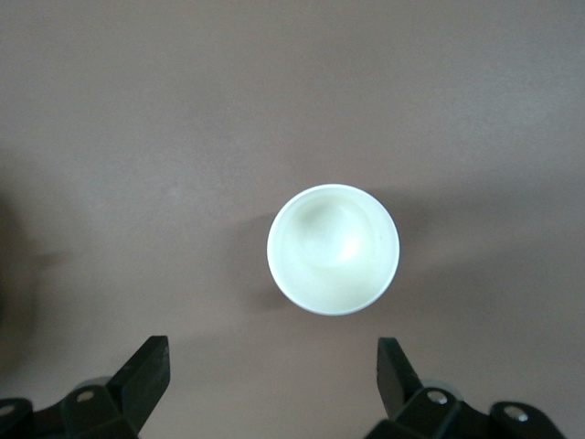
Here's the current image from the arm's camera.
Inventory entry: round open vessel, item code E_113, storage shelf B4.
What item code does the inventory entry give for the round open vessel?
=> E_113
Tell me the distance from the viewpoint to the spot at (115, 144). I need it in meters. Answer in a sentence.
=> The spot at (115, 144) has a depth from the camera of 0.290 metres.
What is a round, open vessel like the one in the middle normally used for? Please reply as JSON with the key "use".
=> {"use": "holding food or drink"}
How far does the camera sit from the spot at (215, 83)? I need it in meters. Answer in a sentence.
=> Along the camera's viewing axis, the spot at (215, 83) is 0.283 metres out.
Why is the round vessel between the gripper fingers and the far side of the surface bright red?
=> The round vessel isn't red; it is white with a slightly greenish tint.
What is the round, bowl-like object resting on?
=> A plain greyish surface
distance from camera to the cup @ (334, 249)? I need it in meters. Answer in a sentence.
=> The cup @ (334, 249) appears at a camera distance of 0.284 metres.
